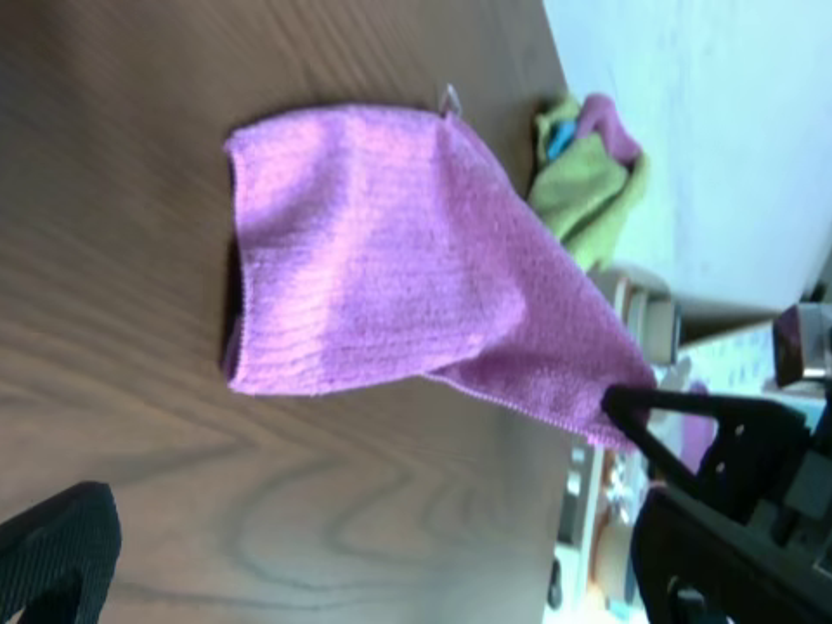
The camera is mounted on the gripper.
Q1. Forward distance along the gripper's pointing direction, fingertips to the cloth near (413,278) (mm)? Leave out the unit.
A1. 219

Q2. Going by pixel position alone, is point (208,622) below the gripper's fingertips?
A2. yes

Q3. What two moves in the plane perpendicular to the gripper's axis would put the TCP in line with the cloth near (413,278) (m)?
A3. right 0.024 / down 0.048

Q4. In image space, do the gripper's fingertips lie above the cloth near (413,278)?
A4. no

